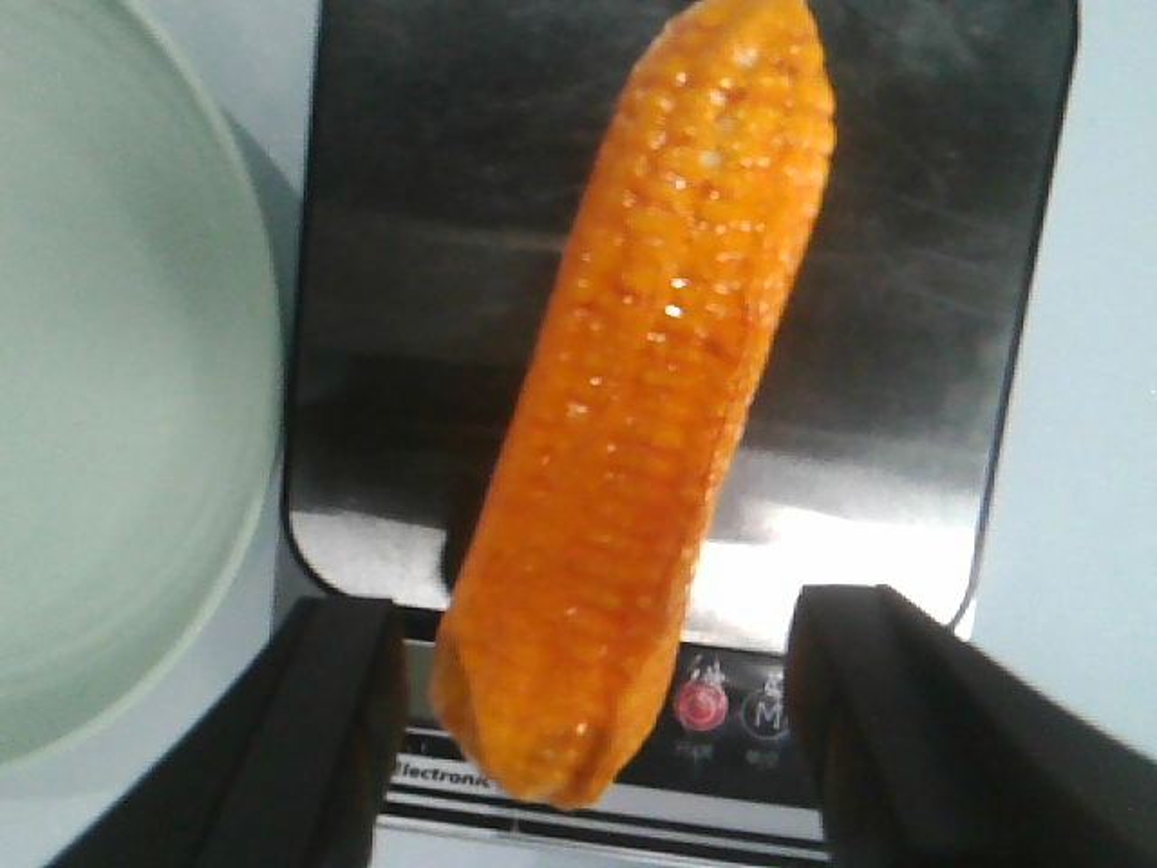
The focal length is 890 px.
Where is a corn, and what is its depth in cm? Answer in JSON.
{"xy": [561, 628], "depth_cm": 13.6}
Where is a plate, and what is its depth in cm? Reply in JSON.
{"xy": [141, 333], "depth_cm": 20.8}
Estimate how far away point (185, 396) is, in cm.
20.8
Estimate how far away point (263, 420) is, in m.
0.182
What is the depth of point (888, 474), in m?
0.170
